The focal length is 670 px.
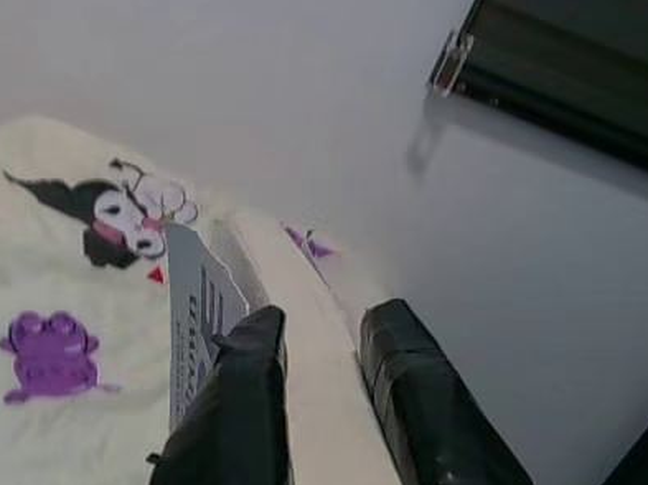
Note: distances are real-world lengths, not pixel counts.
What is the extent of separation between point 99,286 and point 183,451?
64.9 centimetres

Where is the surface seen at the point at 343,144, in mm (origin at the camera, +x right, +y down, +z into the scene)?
(25, -137, 949)

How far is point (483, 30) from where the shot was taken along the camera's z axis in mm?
900

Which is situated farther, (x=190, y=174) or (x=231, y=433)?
(x=190, y=174)

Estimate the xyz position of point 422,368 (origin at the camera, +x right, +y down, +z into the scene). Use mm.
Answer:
(12, 16, 84)

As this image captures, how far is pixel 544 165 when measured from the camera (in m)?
0.955

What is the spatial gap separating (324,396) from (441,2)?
886mm

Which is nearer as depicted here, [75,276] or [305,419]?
[305,419]

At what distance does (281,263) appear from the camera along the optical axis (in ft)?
0.469

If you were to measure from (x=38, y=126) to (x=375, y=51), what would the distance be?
0.471 metres

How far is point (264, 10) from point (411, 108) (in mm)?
238

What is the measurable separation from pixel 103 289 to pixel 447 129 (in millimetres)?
520

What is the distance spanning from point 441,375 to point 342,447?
0.60 inches

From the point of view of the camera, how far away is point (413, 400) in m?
0.079

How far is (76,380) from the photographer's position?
1.832 ft

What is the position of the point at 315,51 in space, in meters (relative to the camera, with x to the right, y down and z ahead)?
(-0.013, -0.257, 0.911)

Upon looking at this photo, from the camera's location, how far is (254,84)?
92.4 centimetres

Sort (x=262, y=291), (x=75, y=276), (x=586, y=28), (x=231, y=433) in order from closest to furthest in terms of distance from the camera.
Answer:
(x=231, y=433)
(x=262, y=291)
(x=75, y=276)
(x=586, y=28)

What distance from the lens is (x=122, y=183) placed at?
2.843ft

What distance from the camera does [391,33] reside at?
2.974 ft

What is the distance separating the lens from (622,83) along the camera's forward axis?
0.915m

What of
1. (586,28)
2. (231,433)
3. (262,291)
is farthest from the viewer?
(586,28)

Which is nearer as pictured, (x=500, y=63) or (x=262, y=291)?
(x=262, y=291)
